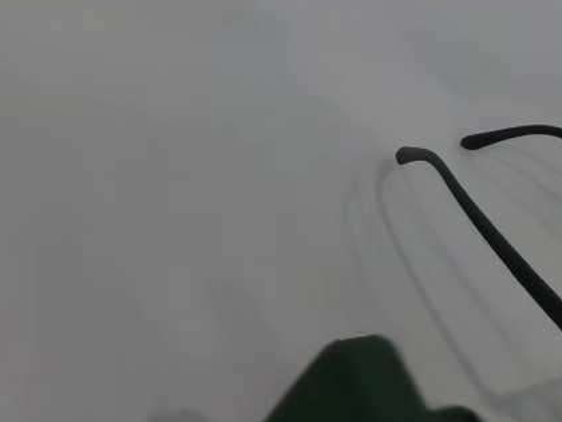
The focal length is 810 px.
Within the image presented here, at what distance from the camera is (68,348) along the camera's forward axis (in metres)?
0.33

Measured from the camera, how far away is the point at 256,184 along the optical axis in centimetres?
40.3

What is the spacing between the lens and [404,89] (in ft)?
1.55

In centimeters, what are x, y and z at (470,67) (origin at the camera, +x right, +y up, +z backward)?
(11.4, 8.6, -50.7)

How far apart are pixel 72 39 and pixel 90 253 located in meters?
0.13

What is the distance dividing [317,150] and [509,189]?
0.11 meters

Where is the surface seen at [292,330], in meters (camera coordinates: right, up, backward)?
(0.005, -0.054, -0.365)

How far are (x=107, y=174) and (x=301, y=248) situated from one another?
9.9 centimetres

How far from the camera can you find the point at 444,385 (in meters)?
0.37

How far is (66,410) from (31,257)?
2.78 inches

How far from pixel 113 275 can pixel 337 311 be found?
0.343 ft

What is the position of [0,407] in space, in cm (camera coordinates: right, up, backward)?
(-10.9, -7.7, -31.1)

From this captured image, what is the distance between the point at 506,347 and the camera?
1.299ft

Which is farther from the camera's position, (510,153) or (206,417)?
(510,153)

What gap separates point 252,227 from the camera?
0.39 m

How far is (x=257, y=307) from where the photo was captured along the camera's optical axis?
1.202ft

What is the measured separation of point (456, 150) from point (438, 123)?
0.02 metres

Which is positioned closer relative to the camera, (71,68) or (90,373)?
(90,373)

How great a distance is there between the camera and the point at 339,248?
39.7 cm

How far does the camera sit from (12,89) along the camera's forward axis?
39.6 centimetres
